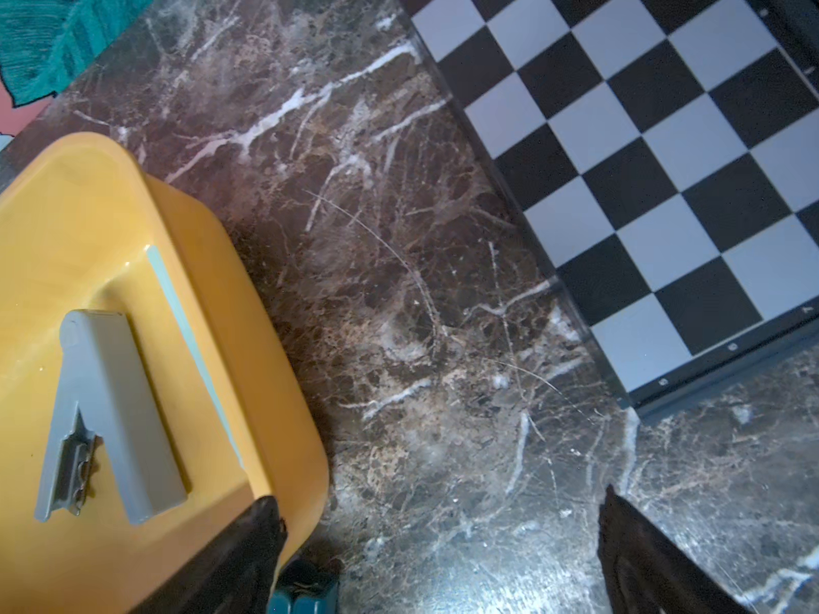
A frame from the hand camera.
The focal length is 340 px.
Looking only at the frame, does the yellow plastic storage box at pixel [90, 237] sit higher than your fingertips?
Yes.
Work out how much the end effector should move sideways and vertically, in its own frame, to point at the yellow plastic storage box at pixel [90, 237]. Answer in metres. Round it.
In the gripper's own frame, pointing the fingers straight at the yellow plastic storage box at pixel [90, 237] calls for a shift of 0.23 metres left and 0.03 metres up.
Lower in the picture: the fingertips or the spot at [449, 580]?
The spot at [449, 580] is lower in the picture.
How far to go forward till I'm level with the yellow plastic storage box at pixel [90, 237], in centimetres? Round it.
Approx. 16 centimetres.
